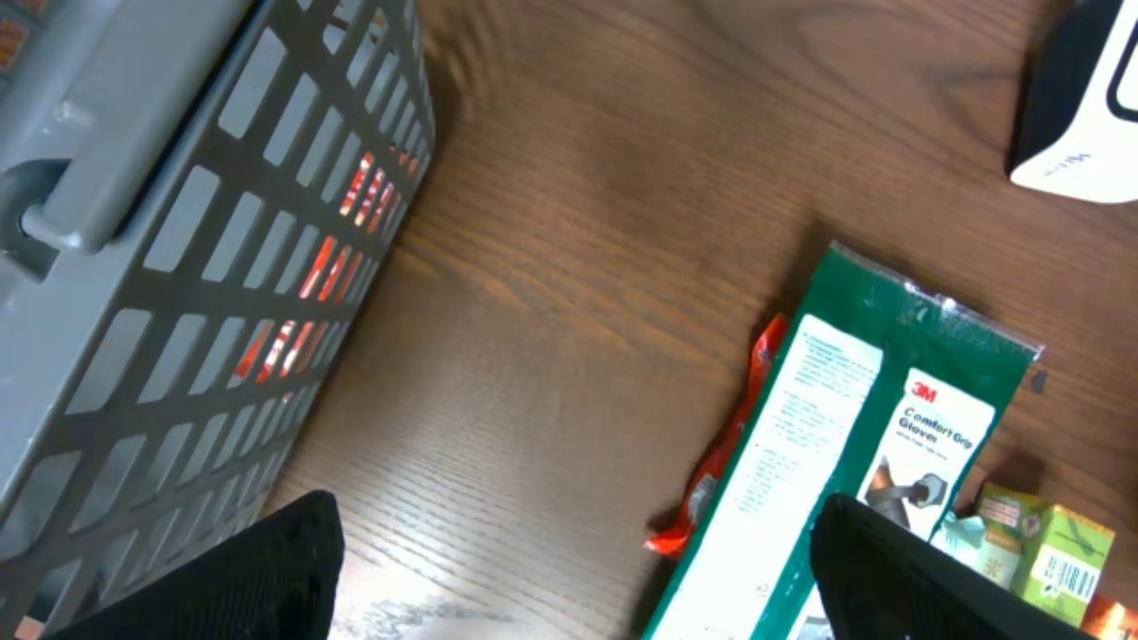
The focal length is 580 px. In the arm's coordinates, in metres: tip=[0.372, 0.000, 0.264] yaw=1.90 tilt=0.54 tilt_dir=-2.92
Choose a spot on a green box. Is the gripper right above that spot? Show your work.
Green box: pixel (1069, 541)
Spot straight below the gripper: (540, 409)
Error right in the picture ≈ 0.296 m
Error up in the picture ≈ -0.067 m
Picture right, in the arm's axes = (cos(yaw), sin(yaw)) = (cos(1.90), sin(1.90)) = (-0.323, 0.946)
Picture up, in the arm's axes = (-sin(yaw), cos(yaw)) = (-0.946, -0.323)
Move = error right · picture right + error up · picture up = 0.296 · (-0.323, 0.946) + (-0.067) · (-0.946, -0.323) = (-0.032, 0.302) m
Target = tip + move = (0.372, 0.000) + (-0.032, 0.302) = (0.340, 0.302) m
Distance to move = √((-0.032)² + 0.302²) = 0.304 m
Lined up (within 0.02 m)? 0.304 ≥ 0.02, so no
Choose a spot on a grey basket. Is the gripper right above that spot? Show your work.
Grey basket: pixel (184, 287)
Spot straight below the gripper: (540, 409)
Error right in the picture ≈ -0.094 m
Error up in the picture ≈ 0.045 m
Picture right, in the arm's axes = (cos(yaw), sin(yaw)) = (cos(1.90), sin(1.90)) = (-0.323, 0.946)
Picture up, in the arm's axes = (-sin(yaw), cos(yaw)) = (-0.946, -0.323)
Move = error right · picture right + error up · picture up = -0.094 · (-0.323, 0.946) + 0.045 · (-0.946, -0.323) = (-0.012, -0.103) m
Target = tip + move = (0.372, 0.000) + (-0.012, -0.103) = (0.360, -0.103) m
Distance to move = √((-0.012)² + (-0.103)²) = 0.104 m
Lined up (within 0.02 m)? 0.104 ≥ 0.02, so no
